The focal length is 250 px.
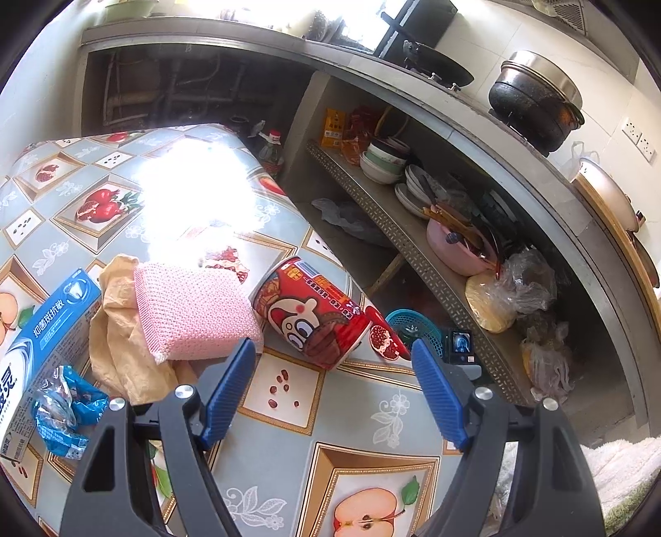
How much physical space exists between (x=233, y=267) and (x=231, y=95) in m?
1.263

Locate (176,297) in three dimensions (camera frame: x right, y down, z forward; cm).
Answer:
(-11.3, 1.4, 16.1)

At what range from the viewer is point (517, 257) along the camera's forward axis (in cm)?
51.6

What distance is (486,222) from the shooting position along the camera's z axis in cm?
77.0

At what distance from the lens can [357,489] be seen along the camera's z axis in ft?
0.526

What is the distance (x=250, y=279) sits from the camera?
262mm

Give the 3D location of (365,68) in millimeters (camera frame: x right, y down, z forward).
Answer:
(105, -625, 562)

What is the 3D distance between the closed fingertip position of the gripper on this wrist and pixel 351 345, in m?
0.063

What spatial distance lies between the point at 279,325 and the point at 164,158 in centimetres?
37.3

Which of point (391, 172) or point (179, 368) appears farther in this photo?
point (391, 172)

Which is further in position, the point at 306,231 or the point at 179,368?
the point at 306,231

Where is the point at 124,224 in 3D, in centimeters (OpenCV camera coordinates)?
(-25.0, -6.5, 22.8)

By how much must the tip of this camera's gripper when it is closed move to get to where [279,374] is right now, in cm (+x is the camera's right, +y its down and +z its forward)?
(-4.5, 5.0, 7.9)

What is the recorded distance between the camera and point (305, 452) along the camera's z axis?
0.171 metres

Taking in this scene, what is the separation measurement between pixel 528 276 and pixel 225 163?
712mm

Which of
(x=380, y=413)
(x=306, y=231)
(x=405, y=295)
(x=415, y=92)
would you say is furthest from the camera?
(x=405, y=295)

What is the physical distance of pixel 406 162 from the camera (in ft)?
2.718

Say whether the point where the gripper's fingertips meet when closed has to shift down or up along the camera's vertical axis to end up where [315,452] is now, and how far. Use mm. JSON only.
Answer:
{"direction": "down", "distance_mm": 109}

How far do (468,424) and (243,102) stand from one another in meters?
1.506

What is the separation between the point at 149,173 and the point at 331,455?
44.4 centimetres

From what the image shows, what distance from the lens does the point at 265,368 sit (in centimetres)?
20.8

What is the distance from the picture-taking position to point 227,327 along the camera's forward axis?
7.13 inches

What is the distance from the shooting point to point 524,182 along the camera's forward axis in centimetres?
36.4

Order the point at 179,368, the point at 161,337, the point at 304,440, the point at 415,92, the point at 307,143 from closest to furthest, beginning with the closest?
the point at 161,337 → the point at 179,368 → the point at 304,440 → the point at 415,92 → the point at 307,143

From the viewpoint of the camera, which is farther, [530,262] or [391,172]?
[391,172]

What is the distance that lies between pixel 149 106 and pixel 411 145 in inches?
55.83

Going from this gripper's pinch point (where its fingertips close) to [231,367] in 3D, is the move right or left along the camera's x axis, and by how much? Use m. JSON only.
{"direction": "left", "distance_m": 0.040}
